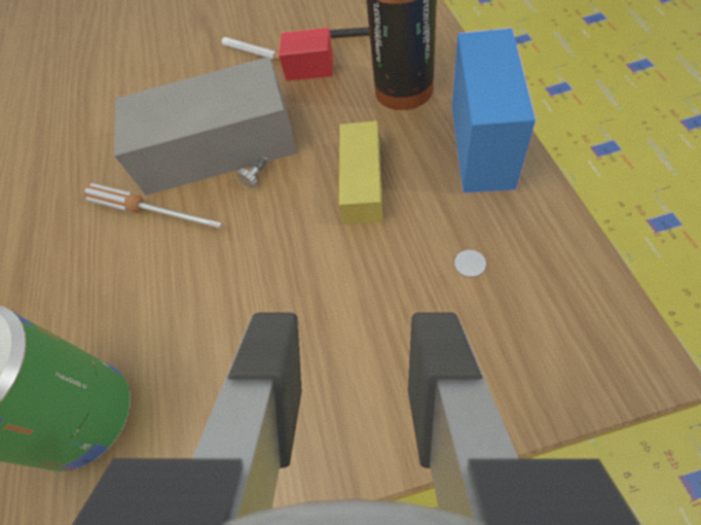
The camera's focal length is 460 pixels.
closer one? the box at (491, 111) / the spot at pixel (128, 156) Closer: the box at (491, 111)
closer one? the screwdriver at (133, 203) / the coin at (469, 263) Closer: the coin
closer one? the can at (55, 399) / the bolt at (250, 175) Closer: the can
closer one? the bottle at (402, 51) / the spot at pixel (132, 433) Closer: the spot at pixel (132, 433)
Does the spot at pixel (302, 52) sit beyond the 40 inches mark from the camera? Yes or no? no
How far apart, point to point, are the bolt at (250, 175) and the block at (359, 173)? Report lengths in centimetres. That's roughly 9.8 centimetres.
